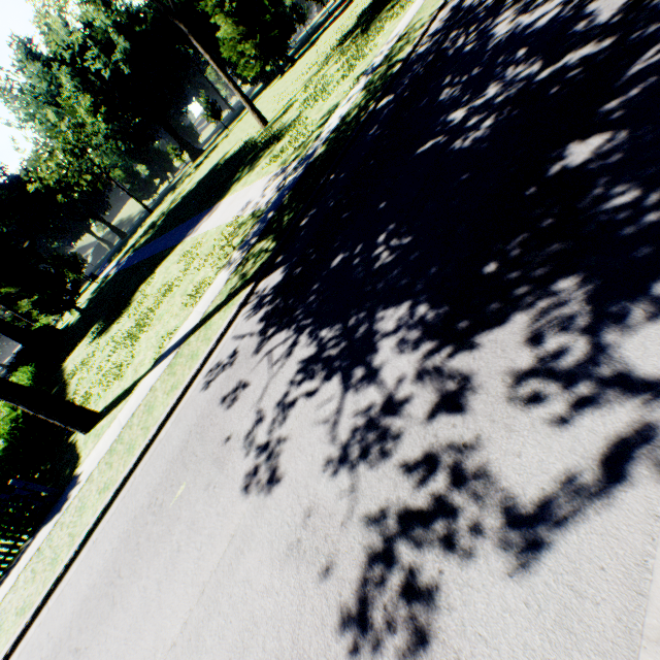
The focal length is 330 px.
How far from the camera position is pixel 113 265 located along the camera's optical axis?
49.7 m

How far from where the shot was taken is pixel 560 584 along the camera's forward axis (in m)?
2.42

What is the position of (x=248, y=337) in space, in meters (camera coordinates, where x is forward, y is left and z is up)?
(7.89, 1.96, -0.18)

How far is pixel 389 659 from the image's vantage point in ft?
9.16

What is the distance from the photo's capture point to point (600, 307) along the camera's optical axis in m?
3.31

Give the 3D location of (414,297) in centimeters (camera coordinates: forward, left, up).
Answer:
(506, -129, 50)

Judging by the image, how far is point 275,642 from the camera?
3451 mm

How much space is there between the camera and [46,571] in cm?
739

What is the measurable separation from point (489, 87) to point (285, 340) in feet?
23.5

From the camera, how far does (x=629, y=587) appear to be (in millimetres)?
2217

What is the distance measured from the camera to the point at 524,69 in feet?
22.2

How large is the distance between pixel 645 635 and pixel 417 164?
7.75 meters

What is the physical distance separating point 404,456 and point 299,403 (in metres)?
2.11

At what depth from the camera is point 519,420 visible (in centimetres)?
320

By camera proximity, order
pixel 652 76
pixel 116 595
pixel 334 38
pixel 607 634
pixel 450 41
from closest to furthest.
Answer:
pixel 607 634
pixel 652 76
pixel 116 595
pixel 450 41
pixel 334 38

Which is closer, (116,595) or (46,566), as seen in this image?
(116,595)

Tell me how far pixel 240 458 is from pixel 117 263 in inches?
2093

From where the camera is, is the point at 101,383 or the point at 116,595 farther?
the point at 101,383

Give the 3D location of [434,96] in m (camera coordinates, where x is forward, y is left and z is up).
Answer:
(8.94, -2.83, 6.33)

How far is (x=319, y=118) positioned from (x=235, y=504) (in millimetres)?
17802

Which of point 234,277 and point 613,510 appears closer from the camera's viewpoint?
point 613,510

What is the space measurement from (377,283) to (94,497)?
8.47m

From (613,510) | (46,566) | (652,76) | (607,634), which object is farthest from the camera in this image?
(46,566)
